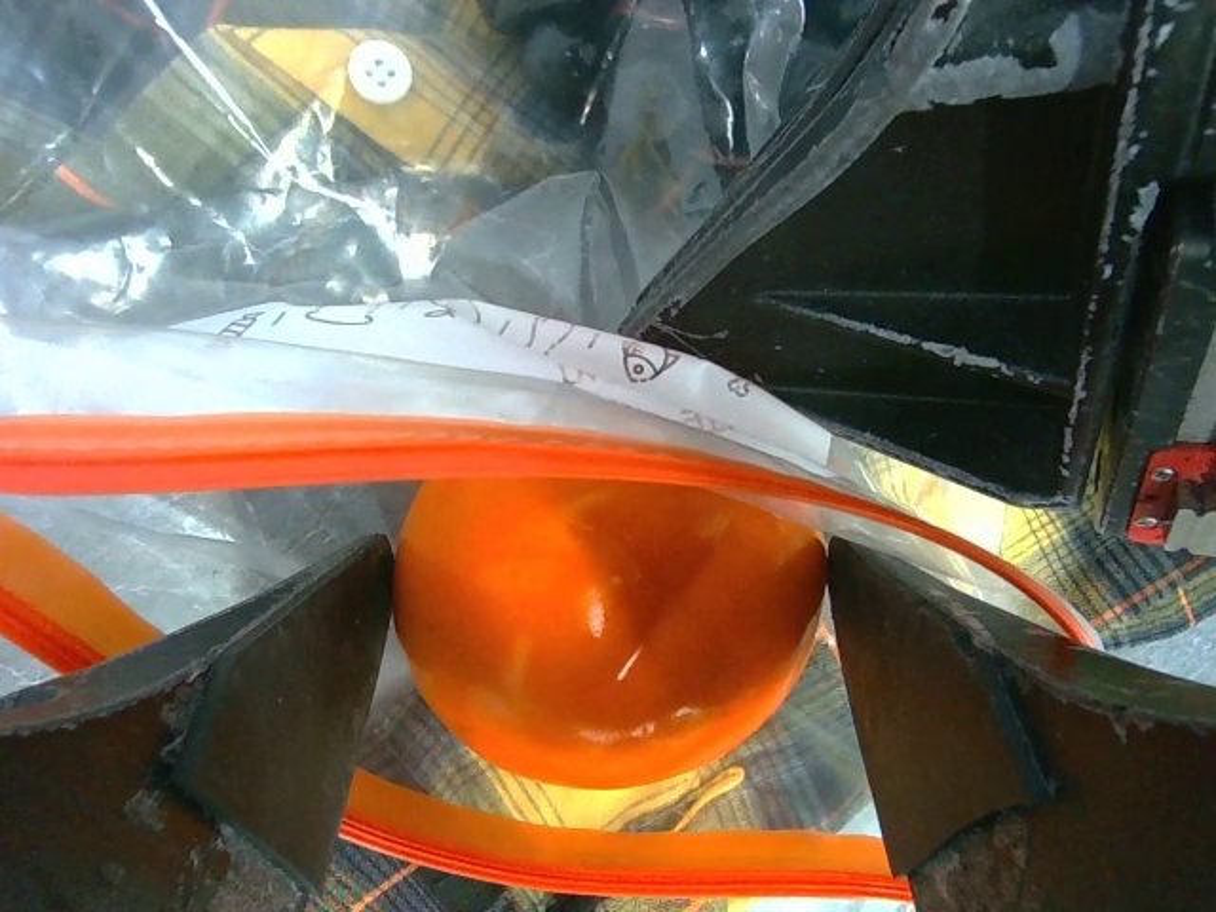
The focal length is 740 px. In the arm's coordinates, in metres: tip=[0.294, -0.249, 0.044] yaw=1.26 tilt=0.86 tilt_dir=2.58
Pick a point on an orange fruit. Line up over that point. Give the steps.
Orange fruit: at (601, 635)
Where the gripper would land: (607, 550)
Error right in the image ≈ -0.011 m
Error up in the image ≈ -0.007 m
Image right, in the arm's axes = (cos(yaw), sin(yaw)) = (cos(1.26), sin(1.26)) = (0.306, 0.952)
Image up, in the arm's axes = (-sin(yaw), cos(yaw)) = (-0.952, 0.306)
Move = error right * image right + error up * image up = -0.011 * (0.306, 0.952) + (-0.007) * (-0.952, 0.306) = (0.003, -0.013) m
Target = tip + move = (0.294, -0.249) + (0.003, -0.013) = (0.297, -0.262) m
Distance to move = sqrt(0.003^2 + (-0.013)^2) = 0.013 m
Already lined up (within 0.02 m)? 0.013 < 0.02, so yes
